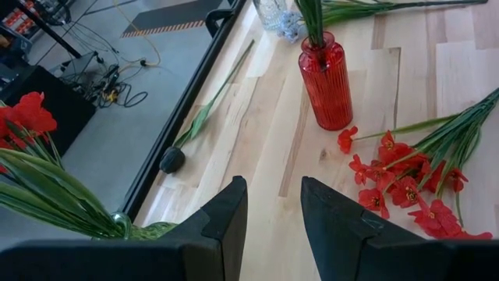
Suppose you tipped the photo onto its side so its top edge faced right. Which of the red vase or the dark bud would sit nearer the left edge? the dark bud
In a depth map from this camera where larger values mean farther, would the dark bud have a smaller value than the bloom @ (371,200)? no
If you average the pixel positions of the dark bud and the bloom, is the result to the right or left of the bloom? left
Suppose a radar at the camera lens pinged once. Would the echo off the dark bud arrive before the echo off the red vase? no
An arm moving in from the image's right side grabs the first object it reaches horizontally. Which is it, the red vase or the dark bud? the red vase
